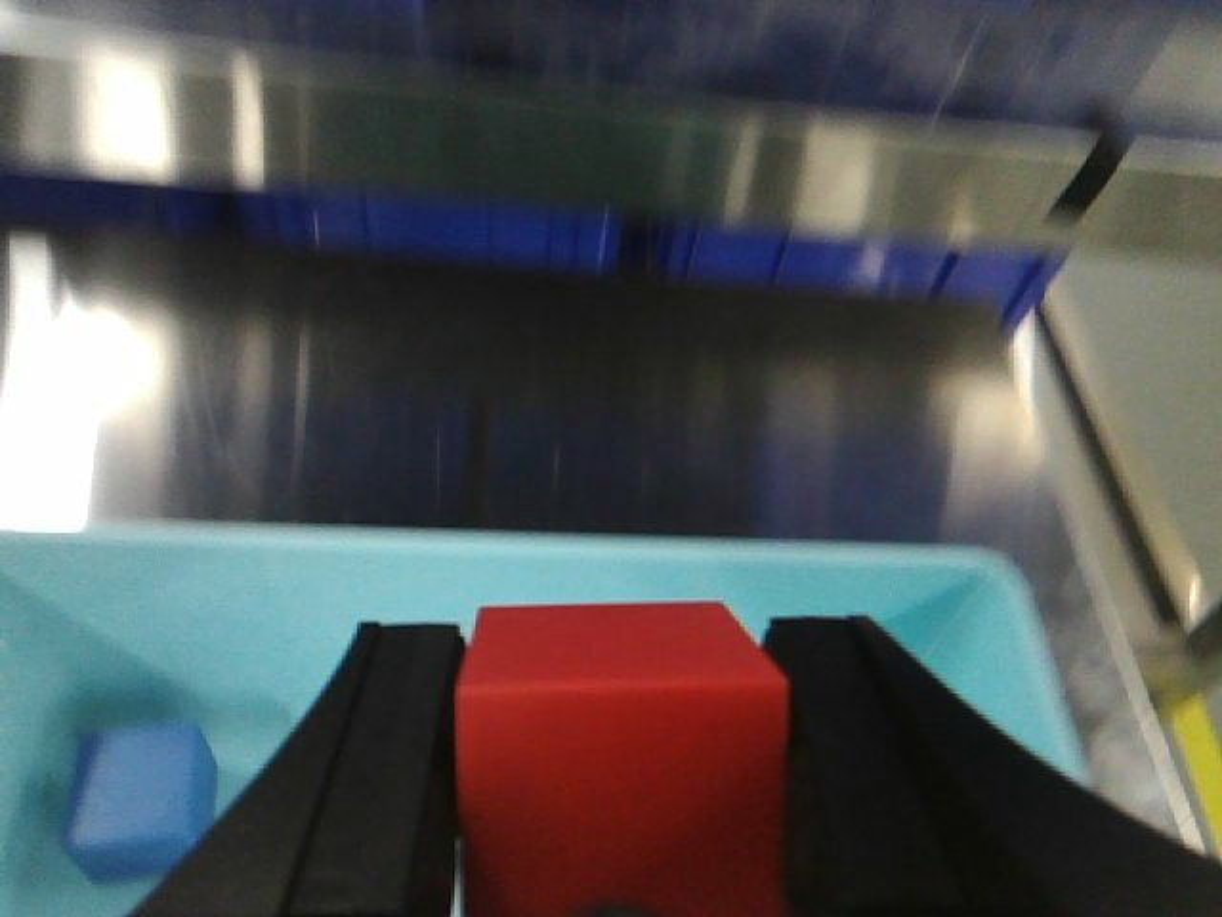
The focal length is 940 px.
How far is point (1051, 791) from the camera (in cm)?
7.5
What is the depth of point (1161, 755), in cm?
38.3
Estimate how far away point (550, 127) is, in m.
0.433
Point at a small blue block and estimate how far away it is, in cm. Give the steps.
Position in the image: (142, 803)
Endpoints: (141, 725), (141, 875)
Span in the image = 875 - 725 = 150 px
Real span ≈ 4.6 cm
Depth = focal length * real span / span in the image = 940 * 4.6 / 150 = 28.8 cm
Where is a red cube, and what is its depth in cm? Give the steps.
Position in the image: (625, 726)
Endpoints: (459, 759), (785, 759)
Span in the image = 785 - 459 = 326 px
Real span ≈ 3.2 cm
Depth = focal length * real span / span in the image = 940 * 3.2 / 326 = 9.2 cm
